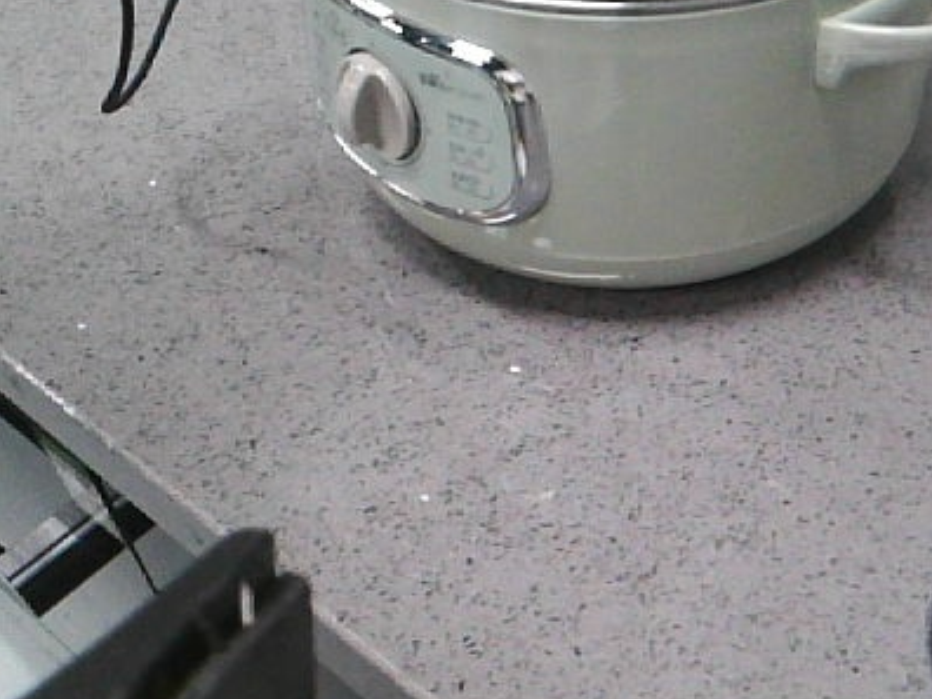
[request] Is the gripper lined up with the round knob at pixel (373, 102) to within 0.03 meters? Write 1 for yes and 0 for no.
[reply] 0
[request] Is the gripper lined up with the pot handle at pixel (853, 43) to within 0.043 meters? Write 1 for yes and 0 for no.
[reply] 0
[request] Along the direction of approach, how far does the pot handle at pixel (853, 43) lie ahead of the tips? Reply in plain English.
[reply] Looking down the gripper's axis, the fingertips are behind the pot handle at pixel (853, 43) by 10.7 inches.
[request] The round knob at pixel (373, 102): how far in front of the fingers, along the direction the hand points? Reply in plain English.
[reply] To be level with the round knob at pixel (373, 102), the gripper must still advance 11.5 inches.
